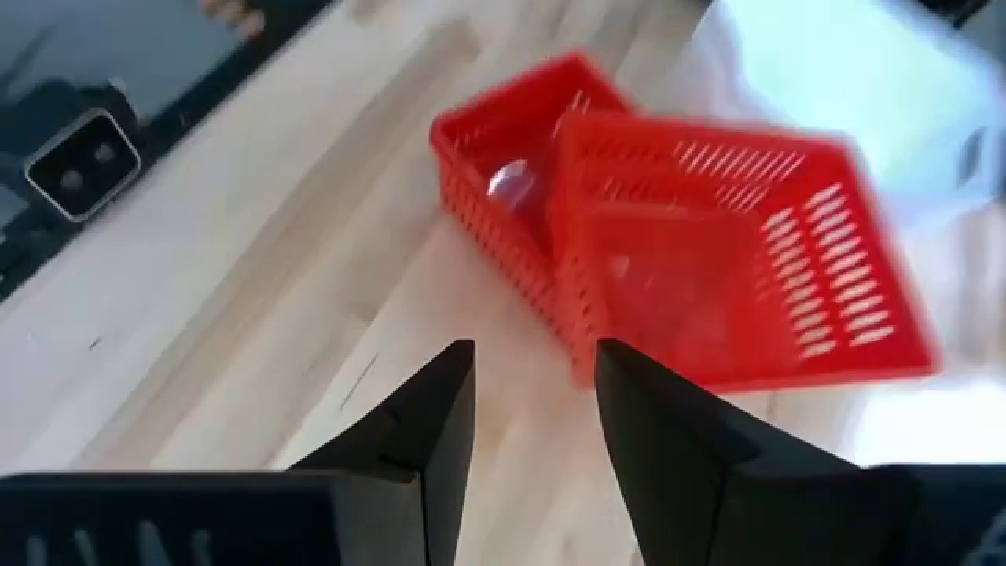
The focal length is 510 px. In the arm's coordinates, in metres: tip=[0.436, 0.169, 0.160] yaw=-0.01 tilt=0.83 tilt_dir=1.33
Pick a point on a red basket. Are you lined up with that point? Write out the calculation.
Red basket: at (728, 268)
Going straight down, the gripper lands at: (443, 455)
Offset right in the image: about 0.165 m
Offset up in the image: about 0.110 m
Image right, in the arm's axes = (cos(yaw), sin(yaw)) = (cos(-0.01), sin(-0.01)) = (1.000, -0.010)
Image up, in the arm's axes = (-sin(yaw), cos(yaw)) = (0.010, 1.000)
Move = offset right * image right + offset up * image up = 0.165 * (1.000, -0.010) + 0.110 * (0.010, 1.000) = (0.166, 0.108) m
Target = tip + move = (0.436, 0.169) + (0.166, 0.108) = (0.602, 0.277) m
Length of the move = sqrt(0.166^2 + 0.108^2) = 0.198 m
Lined up (within 0.02 m)? 0.198 >= 0.02, so no
